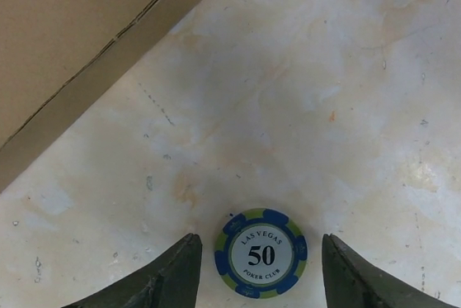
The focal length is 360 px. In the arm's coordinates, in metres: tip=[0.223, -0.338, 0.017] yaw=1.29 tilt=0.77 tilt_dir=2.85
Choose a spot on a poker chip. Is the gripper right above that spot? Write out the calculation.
Poker chip: at (261, 255)
Where the gripper would land: (260, 242)
Error right in the picture: about 0.000 m
Error up in the picture: about -0.006 m
Picture right, in the arm's axes = (cos(yaw), sin(yaw)) = (cos(1.29), sin(1.29)) = (0.277, 0.961)
Picture up, in the arm's axes = (-sin(yaw), cos(yaw)) = (-0.961, 0.277)
Move = error right * picture right + error up * picture up = 0.000 * (0.277, 0.961) + (-0.006) * (-0.961, 0.277) = (0.006, -0.002) m
New position = tip + move = (0.223, -0.338) + (0.006, -0.002) = (0.229, -0.340) m
Length of the move = sqrt(0.006^2 + (-0.002)^2) = 0.006 m
Lined up (within 0.02 m)? 0.006 < 0.02, so yes
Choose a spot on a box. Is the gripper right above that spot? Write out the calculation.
Box: at (17, 62)
Where the gripper would land: (260, 242)
Error right in the picture: about -0.096 m
Error up in the picture: about 0.073 m
Picture right, in the arm's axes = (cos(yaw), sin(yaw)) = (cos(1.29), sin(1.29)) = (0.277, 0.961)
Picture up, in the arm's axes = (-sin(yaw), cos(yaw)) = (-0.961, 0.277)
Move = error right * picture right + error up * picture up = -0.096 * (0.277, 0.961) + 0.073 * (-0.961, 0.277) = (-0.097, -0.072) m
New position = tip + move = (0.223, -0.338) + (-0.097, -0.072) = (0.126, -0.410) m
Length of the move = sqrt((-0.097)^2 + (-0.072)^2) = 0.121 m
Lined up (within 0.02 m)? 0.121 >= 0.02, so no
